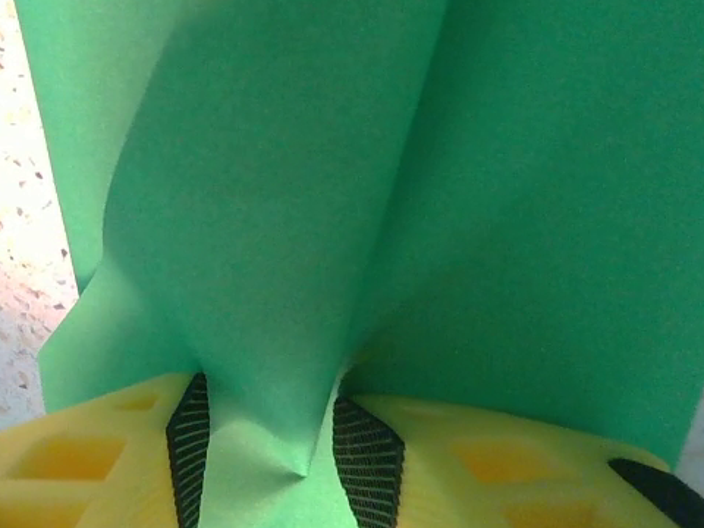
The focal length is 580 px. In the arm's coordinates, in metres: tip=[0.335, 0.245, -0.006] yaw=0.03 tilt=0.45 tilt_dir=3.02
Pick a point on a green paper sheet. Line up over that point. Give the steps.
Green paper sheet: at (517, 242)
Where the gripper would land: (287, 402)
Error right in the image ~ 0.030 m
Error up in the image ~ 0.036 m
Image right, in the arm's axes = (cos(yaw), sin(yaw)) = (cos(0.03), sin(0.03)) = (1.000, 0.030)
Image up, in the arm's axes = (-sin(yaw), cos(yaw)) = (-0.030, 1.000)
Move = error right * image right + error up * image up = 0.030 * (1.000, 0.030) + 0.036 * (-0.030, 1.000) = (0.029, 0.037) m
Goal = tip + move = (0.335, 0.245) + (0.029, 0.037) = (0.364, 0.282) m
Distance to move = sqrt(0.029**2 + 0.037**2) = 0.047 m
Lined up already (within 0.02 m)? 0.047 >= 0.02, so no
